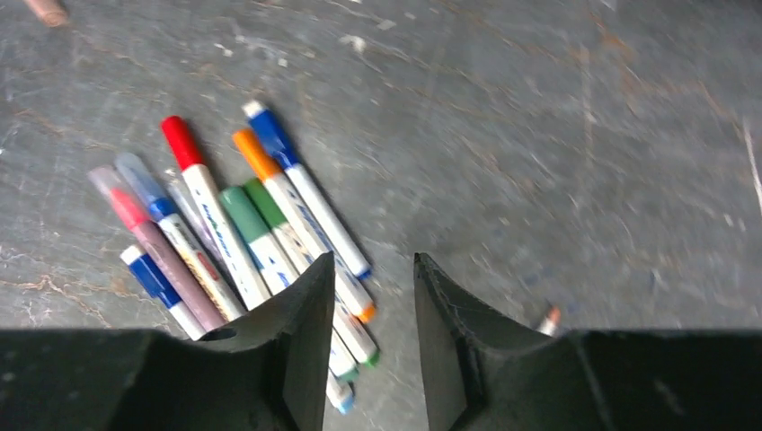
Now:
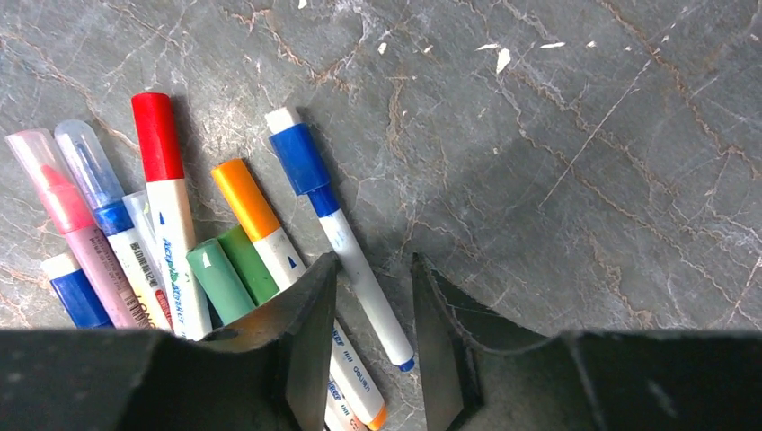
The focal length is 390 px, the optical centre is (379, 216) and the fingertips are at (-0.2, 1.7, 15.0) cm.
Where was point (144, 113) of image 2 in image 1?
[169, 129]
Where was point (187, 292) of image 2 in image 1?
[226, 233]
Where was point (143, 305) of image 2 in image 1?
[190, 265]
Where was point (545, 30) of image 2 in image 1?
[379, 18]
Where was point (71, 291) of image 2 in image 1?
[141, 270]
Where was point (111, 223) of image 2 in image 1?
[159, 211]
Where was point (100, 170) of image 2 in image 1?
[146, 181]
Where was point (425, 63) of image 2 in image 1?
[312, 63]
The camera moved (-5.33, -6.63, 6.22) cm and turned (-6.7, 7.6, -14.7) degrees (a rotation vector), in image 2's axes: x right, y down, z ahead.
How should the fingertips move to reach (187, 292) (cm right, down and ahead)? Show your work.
In image 1: (226, 233)
Lens distortion: small
Corrected for the turn = (226, 233) rotated by (6.7, -7.6, 14.7) degrees = (168, 138)
Shift in y = 138 − 292 = -154 px
Pixels from centre = 138 − 216 = -78 px
Depth = (focal length × move down − pixels from centre × move ahead) ÷ shift = (390 × (-6.63) − (-78) × 6.22) ÷ (-154) = (-2585.7 − (-485.16)) ÷ (-154) = -2100.54 ÷ (-154) = 13.6 cm
Right of the camera = (x − centre x) × depth ÷ focal length = (187 − 379) × 13.6 ÷ 390 = -6.7 cm
Down from the camera = (y − centre y) × depth ÷ focal length = (292 − 216) × 13.6 ÷ 390 = 2.7 cm
From the fingertips = (right, down, depth) − fingertips = (-6.7, 2.7, 13.6) − (-0.2, 1.7, 15.0) = (-6.5, 1.0, -1.4) cm
Between the fingers? no
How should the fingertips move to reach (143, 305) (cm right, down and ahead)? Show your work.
In image 1: (190, 265)
Lens distortion: small
Corrected for the turn = (190, 265) rotated by (6.7, -7.6, 14.7) degrees = (121, 161)
Shift in y = 161 − 305 = -144 px
Pixels from centre = 161 − 216 = -55 px
Depth = (focal length × move down − pixels from centre × move ahead) ÷ shift = (390 × (-6.63) − (-55) × 6.22) ÷ (-144) = (-2585.7 − (-342.1)) ÷ (-144) = -2243.6 ÷ (-144) = 15.6 cm
Right of the camera = (x − centre x) × depth ÷ focal length = (143 − 379) × 15.6 ÷ 390 = -9.4 cm
Down from the camera = (y − centre y) × depth ÷ focal length = (305 − 216) × 15.6 ÷ 390 = 3.6 cm
From the fingertips = (right, down, depth) − fingertips = (-9.4, 3.6, 15.6) − (-0.2, 1.7, 15.0) = (-9.2, 1.9, 0.6) cm
Between the fingers? no
